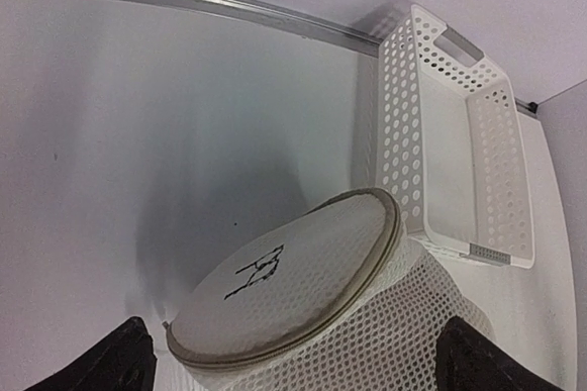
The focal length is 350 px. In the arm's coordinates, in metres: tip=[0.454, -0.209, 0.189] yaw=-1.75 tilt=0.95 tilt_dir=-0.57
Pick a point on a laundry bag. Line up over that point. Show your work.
Laundry bag: at (321, 319)
Going straight down, the gripper lands at: (225, 326)
Offset right in the picture ~ 0.028 m
Offset up in the picture ~ 0.006 m
Picture right, in the arm's axes = (cos(yaw), sin(yaw)) = (cos(-1.75), sin(-1.75)) = (-0.178, -0.984)
Picture up, in the arm's axes = (-sin(yaw), cos(yaw)) = (0.984, -0.178)
Move = offset right * picture right + offset up * picture up = 0.028 * (-0.178, -0.984) + 0.006 * (0.984, -0.178) = (0.001, -0.029) m
Target = tip + move = (0.454, -0.209) + (0.001, -0.029) = (0.455, -0.238) m
Distance to move = sqrt(0.001**2 + (-0.029)**2) = 0.029 m
Already lined up (within 0.02 m)? 0.029 >= 0.02, so no
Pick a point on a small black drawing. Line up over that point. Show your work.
Small black drawing: at (265, 266)
Going straight down, the gripper lands at: (225, 326)
Offset right in the picture ~ 0.033 m
Offset up in the picture ~ 0.035 m
Picture right, in the arm's axes = (cos(yaw), sin(yaw)) = (cos(-1.75), sin(-1.75)) = (-0.178, -0.984)
Picture up, in the arm's axes = (-sin(yaw), cos(yaw)) = (0.984, -0.178)
Move = offset right * picture right + offset up * picture up = 0.033 * (-0.178, -0.984) + 0.035 * (0.984, -0.178) = (0.029, -0.039) m
Target = tip + move = (0.454, -0.209) + (0.029, -0.039) = (0.483, -0.248) m
Distance to move = sqrt(0.029**2 + (-0.039)**2) = 0.049 m
Already lined up (within 0.02 m)? 0.049 >= 0.02, so no
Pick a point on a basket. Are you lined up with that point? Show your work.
Basket: at (450, 155)
Going straight down, the gripper lands at: (225, 326)
Offset right in the picture ~ 0.323 m
Offset up in the picture ~ 0.199 m
Picture right, in the arm's axes = (cos(yaw), sin(yaw)) = (cos(-1.75), sin(-1.75)) = (-0.178, -0.984)
Picture up, in the arm's axes = (-sin(yaw), cos(yaw)) = (0.984, -0.178)
Move = offset right * picture right + offset up * picture up = 0.323 * (-0.178, -0.984) + 0.199 * (0.984, -0.178) = (0.138, -0.353) m
Target = tip + move = (0.454, -0.209) + (0.138, -0.353) = (0.592, -0.562) m
Distance to move = sqrt(0.138**2 + (-0.353)**2) = 0.379 m
Lined up (within 0.02 m)? 0.379 >= 0.02, so no
